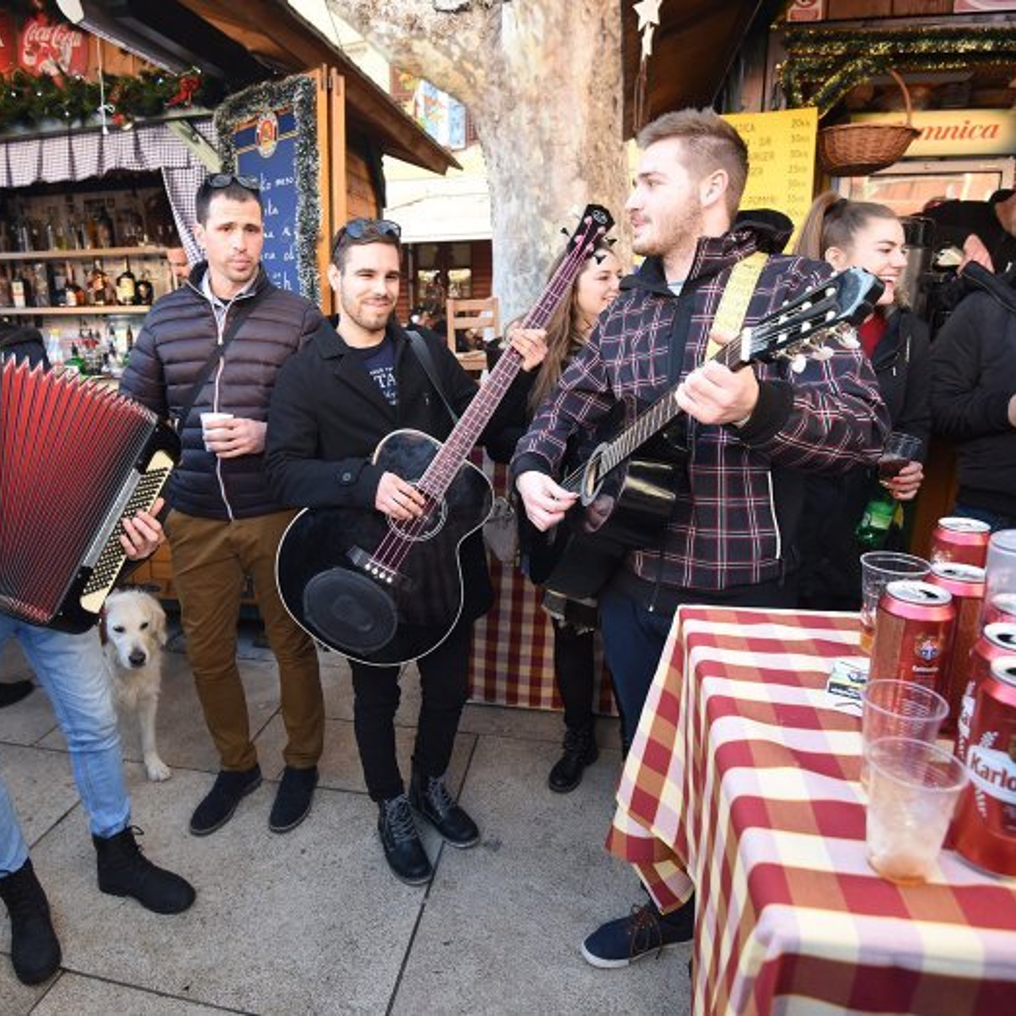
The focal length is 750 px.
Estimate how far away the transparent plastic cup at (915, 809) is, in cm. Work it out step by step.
Opposite edges: (915, 739), (915, 881)
Physical size ≈ 17.5 cm
Apparent size = 881 - 739 = 142 px
Distance = focal length × physical size / apparent size = 750 × 17.5 / 142 = 92.4 cm
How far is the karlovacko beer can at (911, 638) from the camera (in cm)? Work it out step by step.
Opposite edges: (919, 580), (906, 682)
Physical size ≈ 15.7 cm
Apparent size = √((919 - 906)² + (682 - 580)²) = 103 px
Distance = focal length × physical size / apparent size = 750 × 15.7 / 103 = 114.3 cm
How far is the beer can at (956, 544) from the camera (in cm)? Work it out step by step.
Opposite edges: (930, 541), (989, 541)
Physical size ≈ 10.4 cm
Apparent size = 989 - 930 = 59 px
Distance = focal length × physical size / apparent size = 750 × 10.4 / 59 = 132.2 cm
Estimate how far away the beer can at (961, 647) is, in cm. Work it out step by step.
Opposite edges: (953, 562), (953, 732)
Physical size ≈ 27.2 cm
Apparent size = 732 - 562 = 170 px
Distance = focal length × physical size / apparent size = 750 × 27.2 / 170 = 120.0 cm
